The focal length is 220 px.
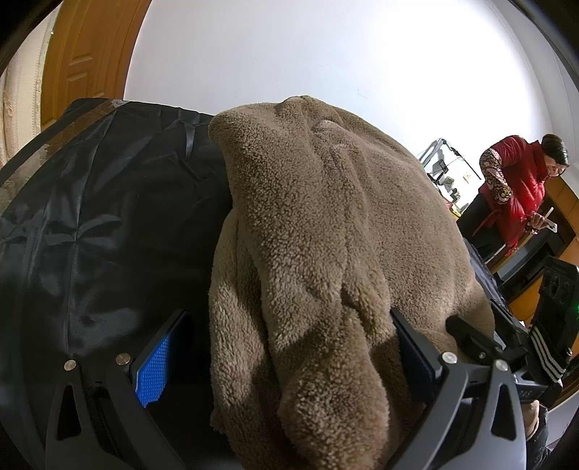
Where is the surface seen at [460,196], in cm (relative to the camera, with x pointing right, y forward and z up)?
(174.5, 164.1, 48.3)

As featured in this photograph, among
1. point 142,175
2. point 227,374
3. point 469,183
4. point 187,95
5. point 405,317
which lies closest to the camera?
point 227,374

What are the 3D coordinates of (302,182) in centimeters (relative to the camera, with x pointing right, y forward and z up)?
(0.9, 10.1, 2.9)

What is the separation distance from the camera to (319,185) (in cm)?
10.4

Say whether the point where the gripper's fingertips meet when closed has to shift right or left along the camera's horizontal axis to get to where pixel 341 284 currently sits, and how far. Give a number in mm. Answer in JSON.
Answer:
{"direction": "right", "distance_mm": 23}

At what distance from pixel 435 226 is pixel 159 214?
0.624 ft

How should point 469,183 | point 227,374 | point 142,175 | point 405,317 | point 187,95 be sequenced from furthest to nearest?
point 469,183 > point 187,95 > point 142,175 > point 405,317 > point 227,374

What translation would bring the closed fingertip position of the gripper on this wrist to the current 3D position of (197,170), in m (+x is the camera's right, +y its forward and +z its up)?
(-0.078, 0.054, 0.103)

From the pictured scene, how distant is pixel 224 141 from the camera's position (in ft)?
0.37

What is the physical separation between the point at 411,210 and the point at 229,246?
11.3cm

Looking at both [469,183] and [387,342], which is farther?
[469,183]

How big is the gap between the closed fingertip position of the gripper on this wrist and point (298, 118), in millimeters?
124

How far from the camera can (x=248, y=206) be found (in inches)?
3.67

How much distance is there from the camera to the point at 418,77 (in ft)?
3.24

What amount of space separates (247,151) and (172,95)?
150.5 cm

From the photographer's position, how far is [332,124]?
0.480 ft

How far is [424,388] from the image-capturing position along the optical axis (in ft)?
0.19

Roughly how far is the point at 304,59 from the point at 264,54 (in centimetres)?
23.9

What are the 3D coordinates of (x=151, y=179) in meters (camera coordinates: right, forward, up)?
(-0.105, 0.149, 0.052)

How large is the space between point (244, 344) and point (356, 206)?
0.08 m

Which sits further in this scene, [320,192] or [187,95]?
[187,95]

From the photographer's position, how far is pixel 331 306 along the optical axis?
0.08 meters

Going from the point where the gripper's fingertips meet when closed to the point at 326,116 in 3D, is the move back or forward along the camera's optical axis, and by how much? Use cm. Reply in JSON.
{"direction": "forward", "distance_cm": 2.7}

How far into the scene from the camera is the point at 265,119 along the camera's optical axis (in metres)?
0.12

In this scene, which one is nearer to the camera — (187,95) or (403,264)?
(403,264)

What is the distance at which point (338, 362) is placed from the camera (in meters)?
0.06

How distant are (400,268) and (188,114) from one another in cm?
31.5
